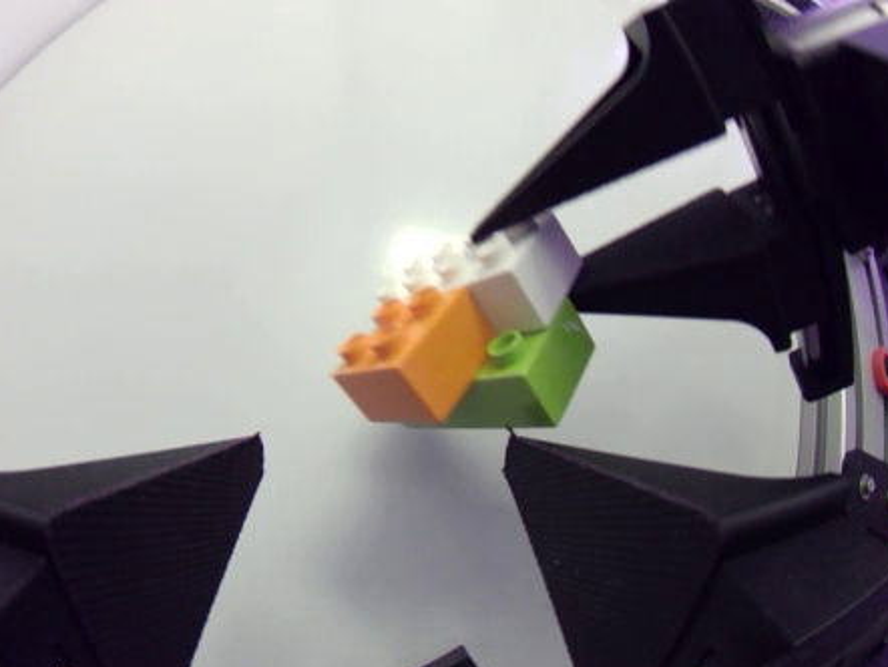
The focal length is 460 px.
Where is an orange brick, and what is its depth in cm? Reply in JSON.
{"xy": [412, 362], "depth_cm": 10.3}
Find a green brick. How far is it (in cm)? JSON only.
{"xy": [529, 374], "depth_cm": 10.1}
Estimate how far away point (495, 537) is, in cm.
17.4
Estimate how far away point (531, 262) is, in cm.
10.9
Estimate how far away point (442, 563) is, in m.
0.17
